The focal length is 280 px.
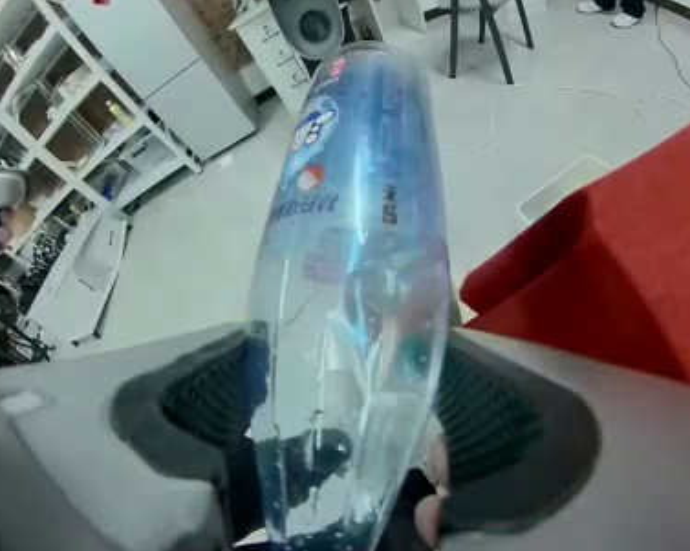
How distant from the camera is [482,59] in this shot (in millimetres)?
1197

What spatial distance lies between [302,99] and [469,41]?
4.101ft

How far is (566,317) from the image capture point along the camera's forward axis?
0.14 m

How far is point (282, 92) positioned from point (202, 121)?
622 mm

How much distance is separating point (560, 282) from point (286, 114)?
2.07m

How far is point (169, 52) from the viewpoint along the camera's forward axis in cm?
112.7

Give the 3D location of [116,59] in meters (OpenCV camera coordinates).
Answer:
(-1.452, -1.208, 1.050)

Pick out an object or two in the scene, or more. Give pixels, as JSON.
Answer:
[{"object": "clear plastic bottle", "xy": [348, 211]}]

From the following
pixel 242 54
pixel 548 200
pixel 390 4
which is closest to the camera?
pixel 548 200

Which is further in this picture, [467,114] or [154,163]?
[154,163]

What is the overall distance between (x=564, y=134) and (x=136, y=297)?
2.49 metres

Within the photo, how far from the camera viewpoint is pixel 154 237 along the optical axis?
178.5 cm

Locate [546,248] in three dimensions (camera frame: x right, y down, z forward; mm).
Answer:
(124, -10, 150)

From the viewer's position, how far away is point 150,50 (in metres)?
1.08

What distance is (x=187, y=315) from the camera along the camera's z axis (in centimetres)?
133.6

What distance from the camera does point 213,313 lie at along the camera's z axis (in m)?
1.27

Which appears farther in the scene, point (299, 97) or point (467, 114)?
point (299, 97)

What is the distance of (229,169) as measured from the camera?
173.8 cm
